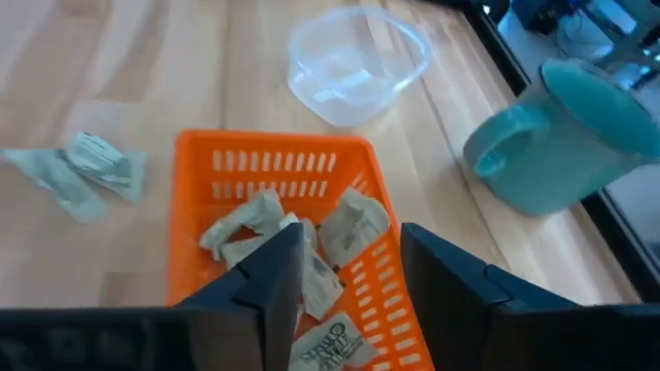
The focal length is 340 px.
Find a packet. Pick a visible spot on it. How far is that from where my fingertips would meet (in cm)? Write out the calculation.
Where the fingertips would meet: at (360, 240), depth ~ 10.9 cm
Packet: at (39, 163), depth ~ 19.3 cm
Forward = object depth - fingertip depth = 19.3 - 10.9 = 8.4 cm
Right of the fingertips ~ -17.8 cm
Down from the fingertips ~ -3.0 cm
Distance = sqrt(forward**2 + right**2 + down**2) = sqrt(8.4**2 + (-17.8)**2 + (-3.0)**2) = 19.9 cm
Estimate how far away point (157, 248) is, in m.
0.193
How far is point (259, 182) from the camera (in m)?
0.212
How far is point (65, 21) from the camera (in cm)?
27.2
